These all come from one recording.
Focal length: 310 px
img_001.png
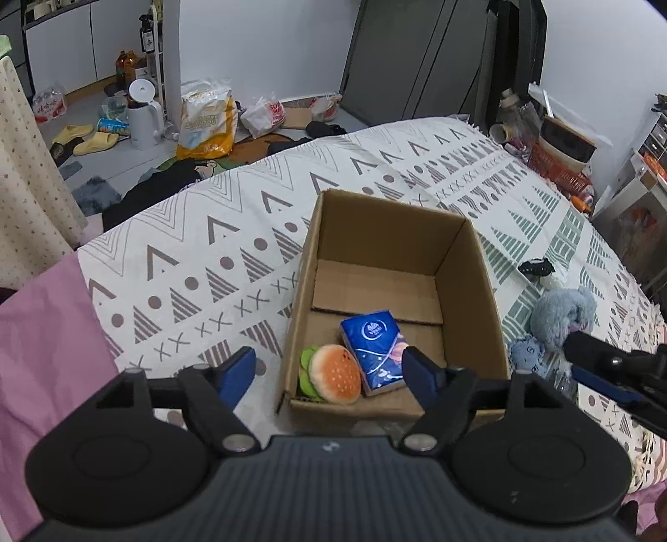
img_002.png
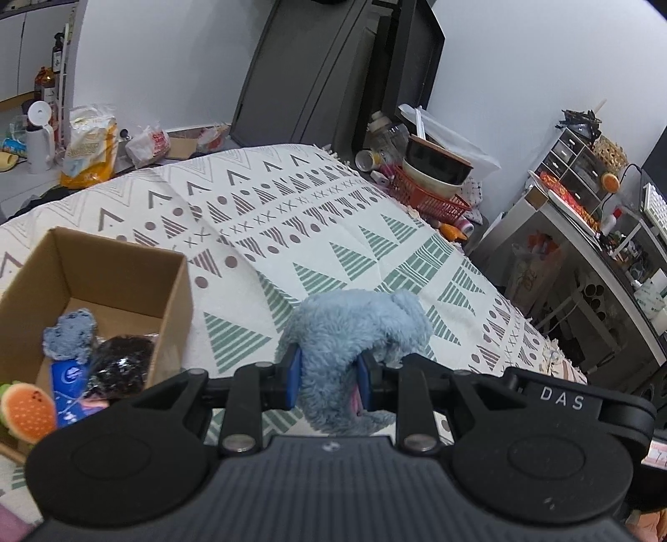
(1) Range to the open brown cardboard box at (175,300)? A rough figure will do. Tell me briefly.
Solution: I'd say 210 millimetres.
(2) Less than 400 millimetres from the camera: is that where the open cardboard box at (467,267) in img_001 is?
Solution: yes
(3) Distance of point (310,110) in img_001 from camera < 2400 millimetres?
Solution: yes
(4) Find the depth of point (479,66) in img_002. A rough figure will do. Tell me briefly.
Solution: Estimated at 753 millimetres.
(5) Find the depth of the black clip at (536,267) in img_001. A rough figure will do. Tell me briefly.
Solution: Its depth is about 353 millimetres.
